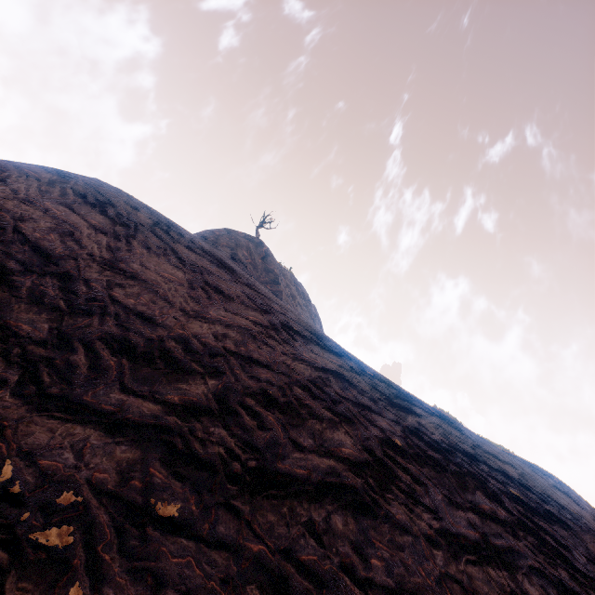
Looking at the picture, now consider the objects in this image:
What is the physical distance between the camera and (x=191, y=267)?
1096cm

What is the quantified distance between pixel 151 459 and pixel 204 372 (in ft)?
7.81

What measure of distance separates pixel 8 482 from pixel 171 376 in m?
2.87

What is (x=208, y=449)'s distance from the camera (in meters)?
4.39

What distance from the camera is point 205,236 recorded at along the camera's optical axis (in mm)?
23969

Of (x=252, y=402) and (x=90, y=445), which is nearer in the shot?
(x=90, y=445)

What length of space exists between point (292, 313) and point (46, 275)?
803cm

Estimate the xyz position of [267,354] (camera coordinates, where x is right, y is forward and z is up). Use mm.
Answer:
(-795, 7828, -1504)

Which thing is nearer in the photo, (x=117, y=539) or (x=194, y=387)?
(x=117, y=539)

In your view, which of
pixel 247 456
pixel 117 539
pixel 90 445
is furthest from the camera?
pixel 247 456

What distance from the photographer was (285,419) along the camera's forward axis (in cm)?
571

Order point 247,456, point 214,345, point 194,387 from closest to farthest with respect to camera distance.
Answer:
point 247,456 < point 194,387 < point 214,345

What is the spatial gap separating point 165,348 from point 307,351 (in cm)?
422

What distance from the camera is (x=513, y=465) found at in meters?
8.74

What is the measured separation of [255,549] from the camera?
3254mm

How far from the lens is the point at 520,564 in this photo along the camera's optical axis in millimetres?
4633

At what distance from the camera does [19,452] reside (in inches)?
125

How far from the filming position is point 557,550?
538 centimetres

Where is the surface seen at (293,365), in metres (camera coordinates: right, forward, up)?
(-0.11, 7.87, -1.81)

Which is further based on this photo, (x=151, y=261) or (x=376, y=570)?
(x=151, y=261)

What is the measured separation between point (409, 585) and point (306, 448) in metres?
2.17

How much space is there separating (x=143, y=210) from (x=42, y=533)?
13.3 meters

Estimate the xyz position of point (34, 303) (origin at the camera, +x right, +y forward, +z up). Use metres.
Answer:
(-5.10, 5.77, -0.12)
